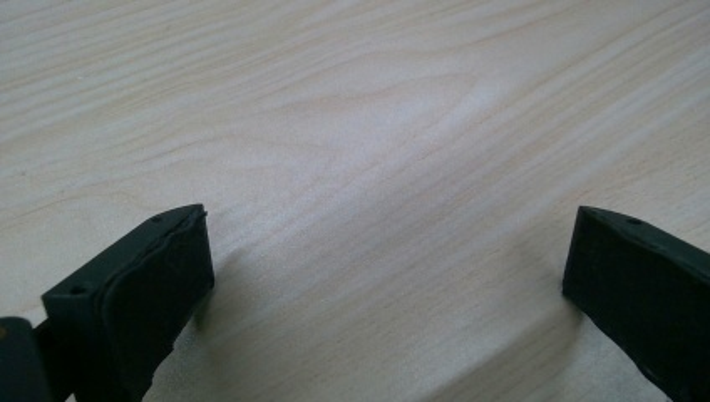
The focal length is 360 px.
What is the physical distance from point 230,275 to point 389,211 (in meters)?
0.047

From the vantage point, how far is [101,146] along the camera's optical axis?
116mm

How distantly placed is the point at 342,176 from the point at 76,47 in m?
0.115

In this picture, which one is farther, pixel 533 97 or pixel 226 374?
pixel 533 97

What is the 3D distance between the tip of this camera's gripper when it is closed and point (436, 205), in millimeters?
17

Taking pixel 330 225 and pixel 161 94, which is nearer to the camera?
pixel 330 225

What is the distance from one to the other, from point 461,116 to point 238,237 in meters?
0.080

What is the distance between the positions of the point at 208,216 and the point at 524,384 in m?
0.093

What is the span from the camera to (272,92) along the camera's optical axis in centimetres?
12.5

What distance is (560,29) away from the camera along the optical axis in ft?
0.457

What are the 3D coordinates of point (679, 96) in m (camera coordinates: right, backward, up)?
(0.112, -0.125, 0.036)

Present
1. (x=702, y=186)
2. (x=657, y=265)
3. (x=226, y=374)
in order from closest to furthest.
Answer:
(x=657, y=265)
(x=226, y=374)
(x=702, y=186)

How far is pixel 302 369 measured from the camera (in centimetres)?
8.8

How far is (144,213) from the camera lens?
0.346ft

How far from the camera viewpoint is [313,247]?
0.332ft

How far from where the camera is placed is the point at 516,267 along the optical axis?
0.098 metres

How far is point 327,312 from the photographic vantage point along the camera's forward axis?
93 millimetres

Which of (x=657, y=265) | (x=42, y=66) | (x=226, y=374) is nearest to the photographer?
(x=657, y=265)

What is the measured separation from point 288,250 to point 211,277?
0.069ft

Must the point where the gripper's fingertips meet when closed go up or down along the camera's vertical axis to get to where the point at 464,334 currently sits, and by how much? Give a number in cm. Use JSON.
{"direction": "down", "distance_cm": 2.6}

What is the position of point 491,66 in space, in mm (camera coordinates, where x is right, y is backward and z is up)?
(49, -131, 49)

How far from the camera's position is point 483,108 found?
0.122m

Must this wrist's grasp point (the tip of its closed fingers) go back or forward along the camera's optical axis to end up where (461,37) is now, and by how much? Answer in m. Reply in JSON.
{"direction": "forward", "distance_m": 0.024}

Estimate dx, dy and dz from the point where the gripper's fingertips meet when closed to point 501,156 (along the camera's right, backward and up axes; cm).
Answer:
(3.6, 0.0, 2.1)

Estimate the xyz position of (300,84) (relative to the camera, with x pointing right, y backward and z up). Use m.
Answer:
(-0.019, -0.127, 0.041)

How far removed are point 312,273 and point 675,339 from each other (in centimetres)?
7.5

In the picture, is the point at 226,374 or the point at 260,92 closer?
the point at 226,374
